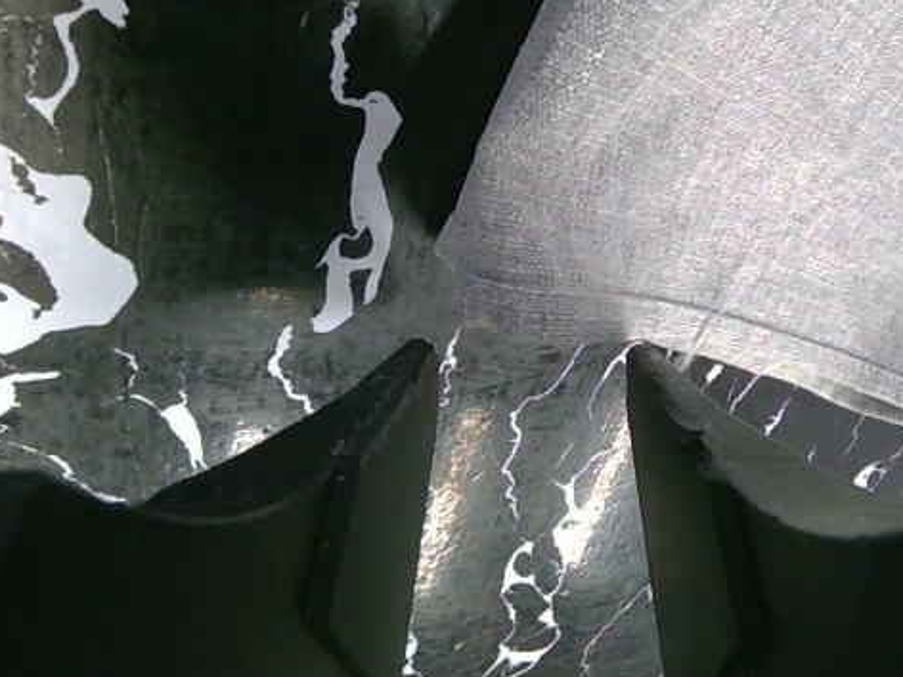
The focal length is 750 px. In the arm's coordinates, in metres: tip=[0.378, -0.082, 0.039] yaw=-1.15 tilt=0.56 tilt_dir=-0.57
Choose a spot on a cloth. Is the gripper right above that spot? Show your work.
Cloth: pixel (821, 113)
Going straight down, the gripper lands at: (490, 300)
Offset right in the picture ≈ 0.088 m
Offset up in the picture ≈ 0.030 m
Picture right, in the arm's axes = (cos(yaw), sin(yaw)) = (cos(-1.15), sin(-1.15)) = (0.408, -0.913)
Picture up, in the arm's axes = (-sin(yaw), cos(yaw)) = (0.913, 0.408)
Move = offset right × picture right + offset up × picture up = 0.088 × (0.408, -0.913) + 0.030 × (0.913, 0.408) = (0.063, -0.068) m
New position = tip + move = (0.378, -0.082) + (0.063, -0.068) = (0.441, -0.150) m
Distance to move = √(0.063² + (-0.068)²) = 0.093 m
Lined up (within 0.02 m)? 0.093 ≥ 0.02, so no
